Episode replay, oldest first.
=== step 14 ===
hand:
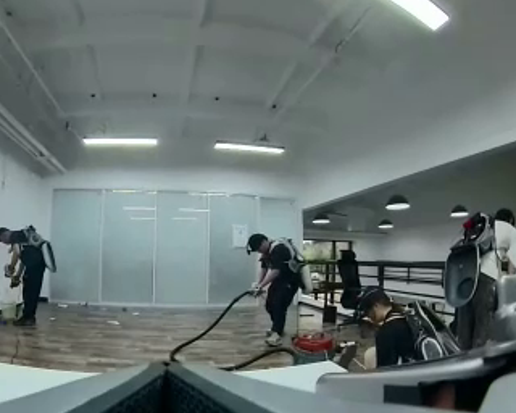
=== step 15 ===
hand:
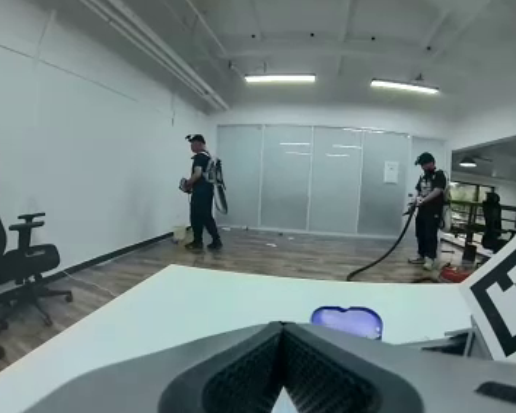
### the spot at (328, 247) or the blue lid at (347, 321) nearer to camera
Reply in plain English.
Looking at the spot at (328, 247) and the blue lid at (347, 321), the camera sits closer to the blue lid at (347, 321).

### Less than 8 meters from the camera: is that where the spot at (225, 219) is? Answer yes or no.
yes

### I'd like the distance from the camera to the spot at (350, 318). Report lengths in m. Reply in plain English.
Seen from the camera, the spot at (350, 318) lies at a depth of 0.26 meters.

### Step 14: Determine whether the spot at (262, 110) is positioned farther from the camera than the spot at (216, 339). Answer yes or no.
yes

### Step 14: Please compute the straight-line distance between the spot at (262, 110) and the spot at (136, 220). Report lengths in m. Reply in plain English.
The 3D distance between the spot at (262, 110) and the spot at (136, 220) comes to 3.03 meters.

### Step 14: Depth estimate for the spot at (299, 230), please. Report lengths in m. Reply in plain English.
The z-distance from the camera to the spot at (299, 230) is 5.49 meters.

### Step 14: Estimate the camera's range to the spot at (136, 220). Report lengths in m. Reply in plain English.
The estimated depth of the spot at (136, 220) from the camera is 4.12 meters.

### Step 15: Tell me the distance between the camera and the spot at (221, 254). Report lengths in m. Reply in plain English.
The z-distance from the camera to the spot at (221, 254) is 2.93 meters.

